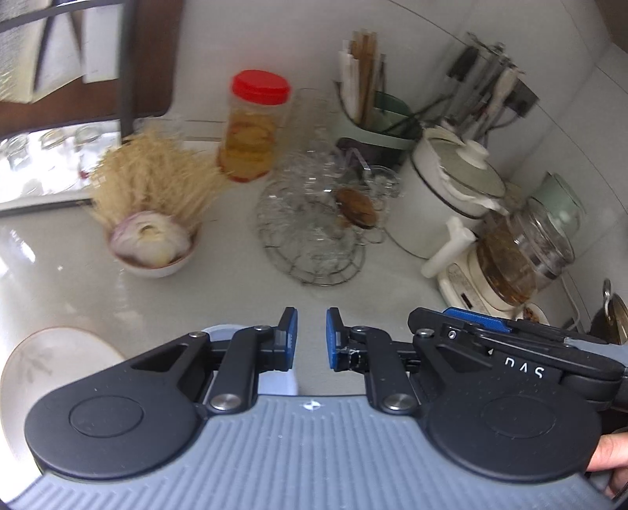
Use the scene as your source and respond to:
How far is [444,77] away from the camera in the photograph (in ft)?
1.516

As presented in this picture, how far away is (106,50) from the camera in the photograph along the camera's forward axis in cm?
19.5

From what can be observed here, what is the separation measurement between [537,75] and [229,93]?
2.602 ft

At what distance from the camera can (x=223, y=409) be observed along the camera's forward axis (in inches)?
2.21

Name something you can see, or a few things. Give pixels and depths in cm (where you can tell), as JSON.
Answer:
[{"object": "pale blue bowl", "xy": [276, 382]}, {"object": "red-lidded jar", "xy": [255, 125], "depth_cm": 40.9}]

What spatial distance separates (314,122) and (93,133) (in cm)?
35.0

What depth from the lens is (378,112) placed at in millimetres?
474

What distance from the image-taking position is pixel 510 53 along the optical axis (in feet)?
1.520

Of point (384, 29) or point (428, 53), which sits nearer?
point (384, 29)

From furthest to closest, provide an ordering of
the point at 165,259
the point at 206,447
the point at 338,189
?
the point at 338,189
the point at 165,259
the point at 206,447

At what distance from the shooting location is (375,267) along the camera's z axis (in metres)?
0.462

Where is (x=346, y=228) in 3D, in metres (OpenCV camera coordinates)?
(0.037, -0.020, 0.340)

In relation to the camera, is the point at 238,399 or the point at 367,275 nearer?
the point at 238,399

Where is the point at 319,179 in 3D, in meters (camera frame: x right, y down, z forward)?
(0.005, -0.075, 0.328)

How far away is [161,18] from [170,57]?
0.062m

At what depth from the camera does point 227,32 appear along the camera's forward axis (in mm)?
338

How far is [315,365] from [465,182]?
32.6 cm

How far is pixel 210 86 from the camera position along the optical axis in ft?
1.334
